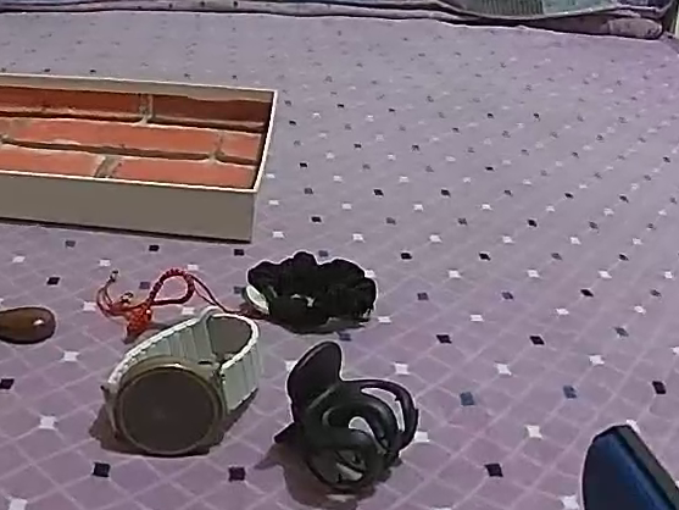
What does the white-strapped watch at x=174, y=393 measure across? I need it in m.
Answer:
about 0.069 meters
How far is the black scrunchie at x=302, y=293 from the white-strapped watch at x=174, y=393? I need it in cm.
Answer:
about 14.4 centimeters
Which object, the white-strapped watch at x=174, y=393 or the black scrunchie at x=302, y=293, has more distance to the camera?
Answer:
the black scrunchie
